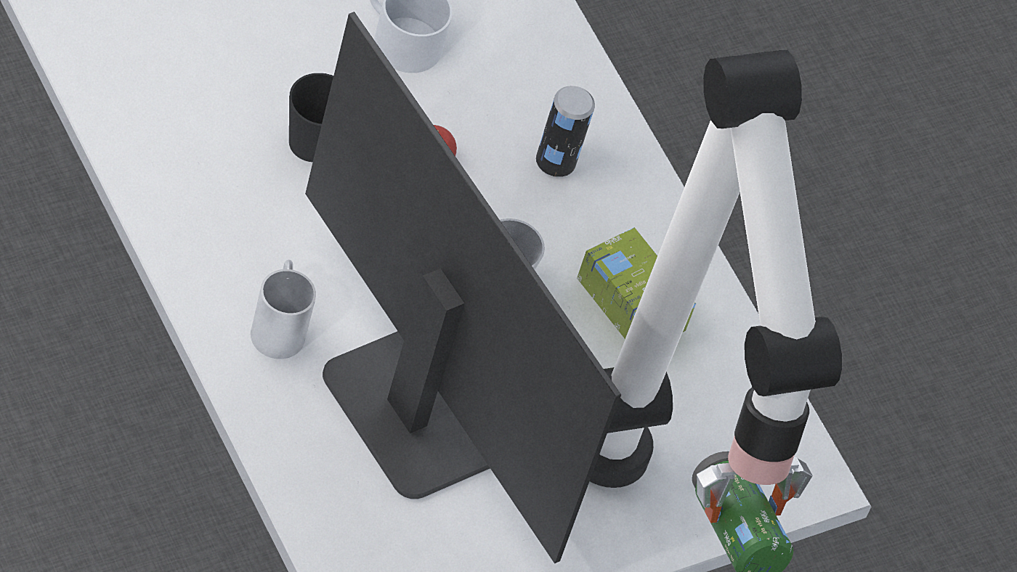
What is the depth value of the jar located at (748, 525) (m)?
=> 4.82
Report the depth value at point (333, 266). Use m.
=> 5.39
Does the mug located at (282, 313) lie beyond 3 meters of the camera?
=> yes
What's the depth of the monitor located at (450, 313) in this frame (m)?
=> 5.05
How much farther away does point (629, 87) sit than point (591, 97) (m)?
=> 1.24
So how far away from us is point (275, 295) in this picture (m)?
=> 5.29
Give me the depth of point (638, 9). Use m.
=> 6.78
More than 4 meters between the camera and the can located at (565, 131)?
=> yes
